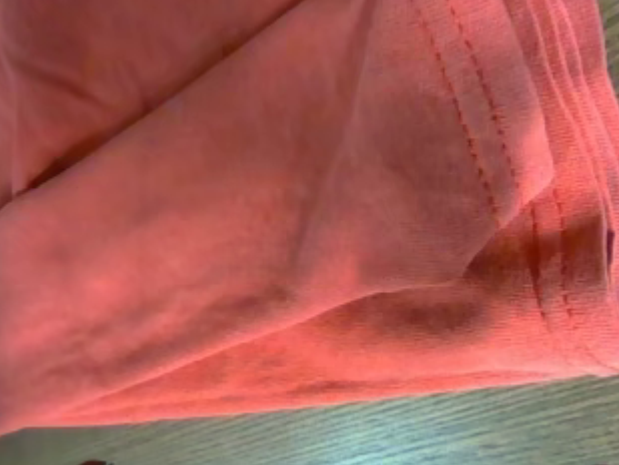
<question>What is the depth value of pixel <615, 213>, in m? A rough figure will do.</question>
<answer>0.13</answer>
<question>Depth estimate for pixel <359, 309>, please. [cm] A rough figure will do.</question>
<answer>17</answer>
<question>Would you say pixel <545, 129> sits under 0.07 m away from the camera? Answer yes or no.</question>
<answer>no</answer>
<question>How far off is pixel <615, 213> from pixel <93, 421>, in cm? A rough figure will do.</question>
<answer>19</answer>
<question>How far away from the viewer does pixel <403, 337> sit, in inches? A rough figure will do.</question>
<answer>6</answer>
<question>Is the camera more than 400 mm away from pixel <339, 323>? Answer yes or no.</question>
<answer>no</answer>
